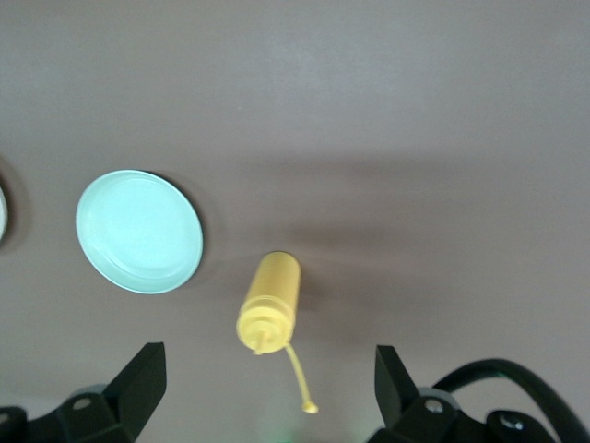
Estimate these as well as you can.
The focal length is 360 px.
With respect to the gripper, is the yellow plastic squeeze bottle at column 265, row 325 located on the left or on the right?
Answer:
left
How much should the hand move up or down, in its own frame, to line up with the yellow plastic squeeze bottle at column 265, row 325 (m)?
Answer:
down 0.080 metres
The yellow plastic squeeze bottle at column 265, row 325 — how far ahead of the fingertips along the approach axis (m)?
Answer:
0.223 metres
